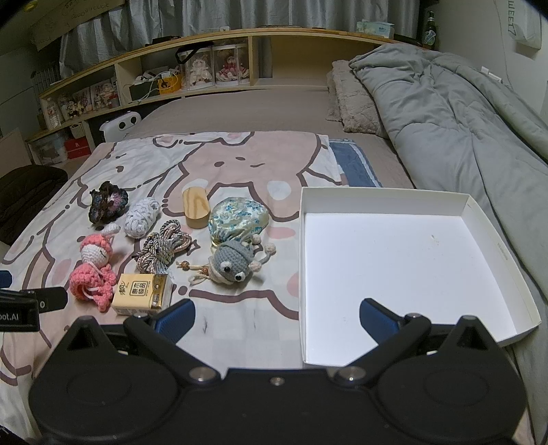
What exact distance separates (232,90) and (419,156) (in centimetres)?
90.1

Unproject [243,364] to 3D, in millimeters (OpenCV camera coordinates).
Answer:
(-39, 132, 241)

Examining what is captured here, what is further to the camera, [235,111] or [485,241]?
[235,111]

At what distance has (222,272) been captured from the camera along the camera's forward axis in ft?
0.98

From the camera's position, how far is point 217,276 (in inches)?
11.90

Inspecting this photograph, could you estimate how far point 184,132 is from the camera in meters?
0.71

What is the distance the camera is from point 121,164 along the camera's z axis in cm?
55.6

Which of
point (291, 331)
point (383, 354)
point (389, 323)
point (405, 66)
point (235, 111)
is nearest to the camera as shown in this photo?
point (383, 354)

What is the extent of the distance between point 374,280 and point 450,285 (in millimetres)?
119

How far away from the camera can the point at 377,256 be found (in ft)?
1.12

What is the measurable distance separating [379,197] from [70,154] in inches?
70.85

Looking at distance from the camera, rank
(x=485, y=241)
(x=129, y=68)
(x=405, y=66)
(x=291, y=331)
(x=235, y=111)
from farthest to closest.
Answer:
(x=129, y=68) > (x=235, y=111) > (x=405, y=66) > (x=485, y=241) > (x=291, y=331)

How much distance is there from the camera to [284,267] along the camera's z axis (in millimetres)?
341

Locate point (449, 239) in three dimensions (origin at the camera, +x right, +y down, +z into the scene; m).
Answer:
(0.281, 0.002, 0.358)

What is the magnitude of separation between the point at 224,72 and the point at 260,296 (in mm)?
1156

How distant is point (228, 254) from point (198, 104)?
2.866 feet

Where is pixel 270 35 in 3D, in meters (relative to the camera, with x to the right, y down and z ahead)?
(-0.044, -0.859, 0.831)

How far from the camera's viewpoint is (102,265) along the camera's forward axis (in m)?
0.30

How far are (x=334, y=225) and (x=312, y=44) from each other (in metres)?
1.19

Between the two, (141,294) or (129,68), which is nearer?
(141,294)

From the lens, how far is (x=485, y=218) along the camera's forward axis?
317mm

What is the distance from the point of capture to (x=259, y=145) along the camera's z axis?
59.0 cm

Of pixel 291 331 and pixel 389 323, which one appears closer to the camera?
pixel 389 323
